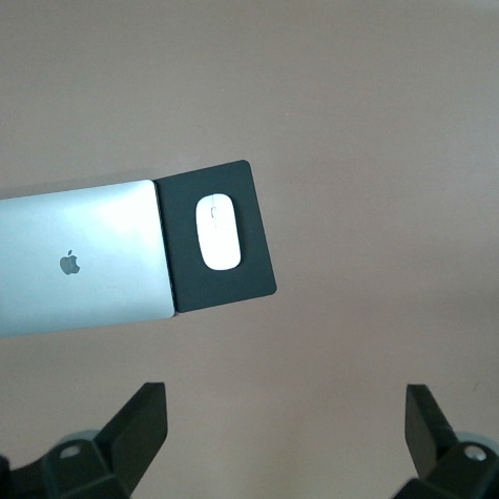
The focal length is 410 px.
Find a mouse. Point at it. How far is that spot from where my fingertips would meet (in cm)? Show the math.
Where the fingertips would meet: pixel (285, 405), depth ≈ 16.4 cm
Mouse: pixel (215, 212), depth ≈ 60.9 cm
Ahead = object depth − fingertip depth = 60.9 − 16.4 = 44.5 cm
Right of the fingertips ≈ -13.2 cm
Down from the fingertips ≈ -12.0 cm
Total distance = √(ahead² + right² + down²) = √(44.5² + (-13.2)² + (-12.0)²) = 47.9 cm
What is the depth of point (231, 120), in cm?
60.7
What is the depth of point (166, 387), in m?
0.645
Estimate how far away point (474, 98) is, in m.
0.596
